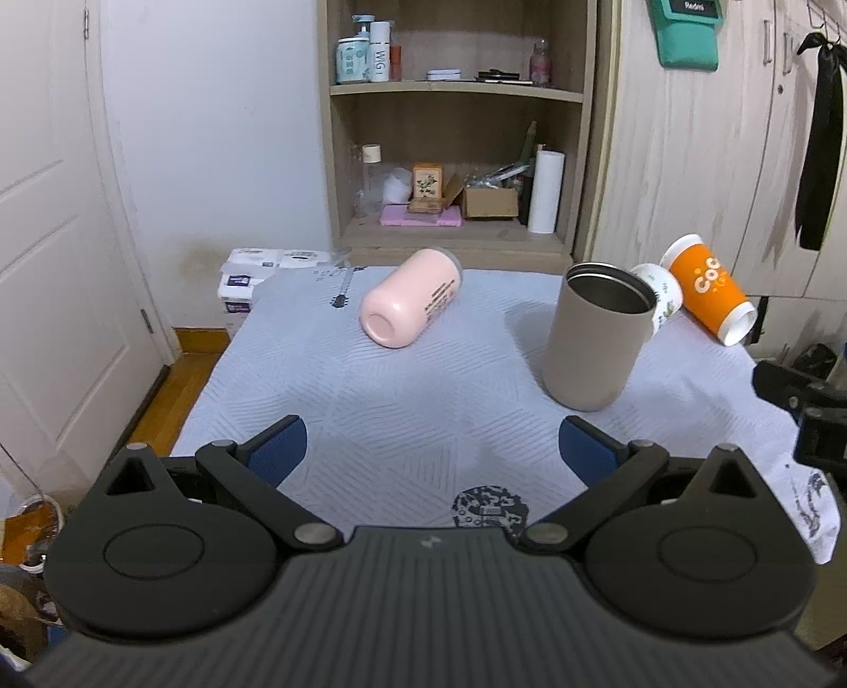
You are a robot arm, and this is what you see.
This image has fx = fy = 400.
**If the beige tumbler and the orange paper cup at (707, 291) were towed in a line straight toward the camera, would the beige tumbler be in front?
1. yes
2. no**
1.

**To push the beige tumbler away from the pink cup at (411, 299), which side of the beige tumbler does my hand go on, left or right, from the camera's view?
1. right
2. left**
2.

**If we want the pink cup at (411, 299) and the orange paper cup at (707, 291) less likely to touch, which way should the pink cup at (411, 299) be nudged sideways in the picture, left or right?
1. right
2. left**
2.

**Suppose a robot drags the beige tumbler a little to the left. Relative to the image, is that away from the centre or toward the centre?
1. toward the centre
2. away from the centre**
1.

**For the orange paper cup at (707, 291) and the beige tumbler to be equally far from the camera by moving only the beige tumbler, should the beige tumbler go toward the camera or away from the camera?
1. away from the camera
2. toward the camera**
1.

